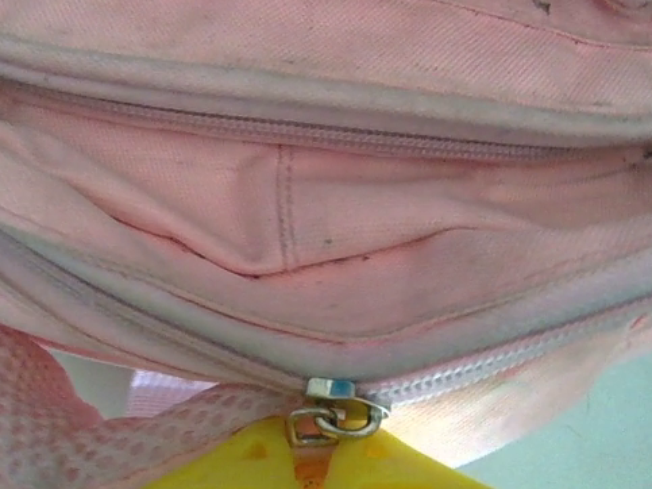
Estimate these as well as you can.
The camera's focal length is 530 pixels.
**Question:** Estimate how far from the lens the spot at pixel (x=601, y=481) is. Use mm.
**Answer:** 191 millimetres.

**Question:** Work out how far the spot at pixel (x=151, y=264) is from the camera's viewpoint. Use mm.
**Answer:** 98 millimetres.

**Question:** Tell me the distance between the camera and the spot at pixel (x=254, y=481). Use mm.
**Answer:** 71 millimetres.

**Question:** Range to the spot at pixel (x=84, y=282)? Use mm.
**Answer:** 97 millimetres.

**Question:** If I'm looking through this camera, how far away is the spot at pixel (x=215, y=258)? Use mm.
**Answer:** 103 millimetres.

